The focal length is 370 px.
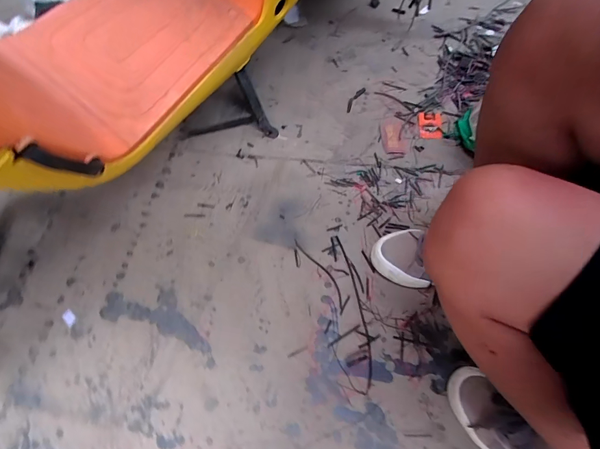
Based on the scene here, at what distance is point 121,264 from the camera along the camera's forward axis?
73.7 centimetres

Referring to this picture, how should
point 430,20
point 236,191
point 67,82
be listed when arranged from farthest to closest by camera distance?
point 430,20 → point 236,191 → point 67,82

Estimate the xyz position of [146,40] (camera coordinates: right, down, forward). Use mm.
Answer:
(-273, -327, 651)

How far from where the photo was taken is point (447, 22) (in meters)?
1.02

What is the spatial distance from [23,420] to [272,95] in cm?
83.1

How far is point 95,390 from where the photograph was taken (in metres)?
0.64

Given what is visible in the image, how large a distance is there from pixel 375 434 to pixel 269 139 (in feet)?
2.07

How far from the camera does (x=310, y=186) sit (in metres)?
0.80

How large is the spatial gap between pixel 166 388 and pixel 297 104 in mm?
680

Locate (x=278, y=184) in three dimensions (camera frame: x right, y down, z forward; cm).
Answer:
(-4.7, -8.7, 79.8)

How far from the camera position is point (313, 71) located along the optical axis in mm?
954

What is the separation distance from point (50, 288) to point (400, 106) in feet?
2.84

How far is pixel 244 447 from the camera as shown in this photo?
0.59 metres

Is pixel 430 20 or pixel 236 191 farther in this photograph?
pixel 430 20

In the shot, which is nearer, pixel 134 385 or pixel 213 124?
pixel 134 385

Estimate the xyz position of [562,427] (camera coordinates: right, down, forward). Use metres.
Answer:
(0.261, 0.202, 0.364)

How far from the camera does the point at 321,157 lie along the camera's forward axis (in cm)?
83.1

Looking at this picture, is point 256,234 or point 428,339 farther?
point 256,234

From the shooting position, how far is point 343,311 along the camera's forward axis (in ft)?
2.21

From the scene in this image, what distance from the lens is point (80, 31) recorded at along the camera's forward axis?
616 millimetres

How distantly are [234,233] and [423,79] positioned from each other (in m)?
0.62

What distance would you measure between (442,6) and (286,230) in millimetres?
822

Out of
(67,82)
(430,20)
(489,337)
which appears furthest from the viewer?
(430,20)
